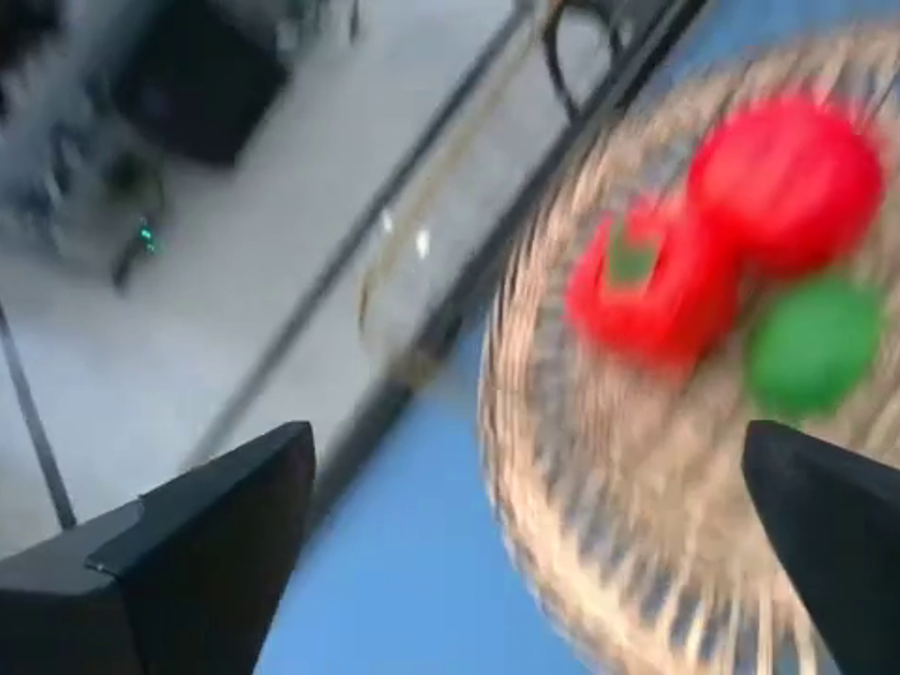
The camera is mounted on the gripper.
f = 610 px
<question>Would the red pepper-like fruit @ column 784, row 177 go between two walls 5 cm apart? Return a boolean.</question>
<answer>False</answer>
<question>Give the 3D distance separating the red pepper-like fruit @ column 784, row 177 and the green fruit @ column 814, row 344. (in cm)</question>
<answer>6.9 cm</answer>
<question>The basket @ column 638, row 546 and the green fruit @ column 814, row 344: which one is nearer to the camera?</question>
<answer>The green fruit</answer>
